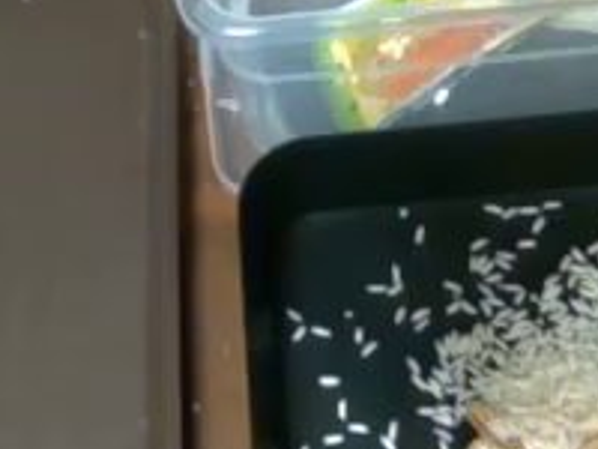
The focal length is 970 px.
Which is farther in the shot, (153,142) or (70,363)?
(153,142)

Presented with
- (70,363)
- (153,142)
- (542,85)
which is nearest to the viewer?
(542,85)

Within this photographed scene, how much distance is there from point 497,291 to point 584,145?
59 millimetres

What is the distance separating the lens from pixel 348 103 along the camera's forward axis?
0.33 meters

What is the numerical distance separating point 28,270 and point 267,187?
97 millimetres

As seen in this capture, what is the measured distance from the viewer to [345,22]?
27.3cm

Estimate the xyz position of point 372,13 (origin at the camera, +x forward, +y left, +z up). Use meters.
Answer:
(0.274, -0.020, 0.059)

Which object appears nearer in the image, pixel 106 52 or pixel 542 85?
pixel 542 85

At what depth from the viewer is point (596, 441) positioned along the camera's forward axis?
31.0 cm

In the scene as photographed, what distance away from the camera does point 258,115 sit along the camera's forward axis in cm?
36.0

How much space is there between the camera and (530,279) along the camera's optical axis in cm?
34.2

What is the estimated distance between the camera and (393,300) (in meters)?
0.34

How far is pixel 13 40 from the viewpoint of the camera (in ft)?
1.31

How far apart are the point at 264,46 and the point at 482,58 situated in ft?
0.23

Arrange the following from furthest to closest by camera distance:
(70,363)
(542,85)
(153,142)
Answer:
(153,142) → (70,363) → (542,85)

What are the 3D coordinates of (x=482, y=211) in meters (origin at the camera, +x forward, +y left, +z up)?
(0.354, -0.066, 0.005)

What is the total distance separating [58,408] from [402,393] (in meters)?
0.12

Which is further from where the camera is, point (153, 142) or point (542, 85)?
point (153, 142)

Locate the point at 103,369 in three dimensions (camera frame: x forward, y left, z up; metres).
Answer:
(0.338, 0.069, -0.051)

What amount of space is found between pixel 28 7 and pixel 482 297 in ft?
0.73

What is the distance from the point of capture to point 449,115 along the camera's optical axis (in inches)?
13.11

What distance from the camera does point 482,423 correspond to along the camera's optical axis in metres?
0.32

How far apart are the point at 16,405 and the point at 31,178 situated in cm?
8.9
